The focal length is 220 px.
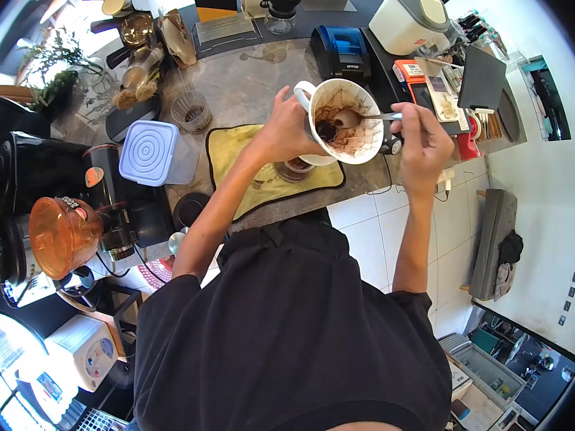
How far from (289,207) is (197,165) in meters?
0.247

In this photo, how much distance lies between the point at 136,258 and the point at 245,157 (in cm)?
43.9

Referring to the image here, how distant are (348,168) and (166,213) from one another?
472 mm

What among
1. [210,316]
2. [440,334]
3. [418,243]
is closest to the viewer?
[210,316]

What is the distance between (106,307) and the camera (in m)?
1.213

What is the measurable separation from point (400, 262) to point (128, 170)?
19.46 inches

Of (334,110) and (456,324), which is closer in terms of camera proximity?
(334,110)

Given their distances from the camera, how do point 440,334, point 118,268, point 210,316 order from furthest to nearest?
point 440,334 → point 118,268 → point 210,316

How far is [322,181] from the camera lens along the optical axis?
530 millimetres

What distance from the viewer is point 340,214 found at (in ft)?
4.835

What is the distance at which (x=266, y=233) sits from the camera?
1.483 ft

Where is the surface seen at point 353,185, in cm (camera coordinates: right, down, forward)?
(17.3, -7.9, 55.7)

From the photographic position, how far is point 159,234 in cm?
47.1

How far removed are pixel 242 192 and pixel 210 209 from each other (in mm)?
55

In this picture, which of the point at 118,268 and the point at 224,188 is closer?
the point at 224,188

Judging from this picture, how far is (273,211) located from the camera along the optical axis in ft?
1.737

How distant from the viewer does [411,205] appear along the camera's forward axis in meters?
0.256

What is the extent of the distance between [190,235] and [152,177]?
0.116 m

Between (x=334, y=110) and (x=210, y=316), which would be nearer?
(x=210, y=316)

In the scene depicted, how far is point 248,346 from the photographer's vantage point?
0.184 metres

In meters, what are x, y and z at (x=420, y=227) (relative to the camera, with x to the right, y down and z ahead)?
(0.185, 0.016, 0.266)

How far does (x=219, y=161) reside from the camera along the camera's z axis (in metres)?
0.498

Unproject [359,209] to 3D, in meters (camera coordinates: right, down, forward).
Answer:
(0.519, -0.046, 1.524)
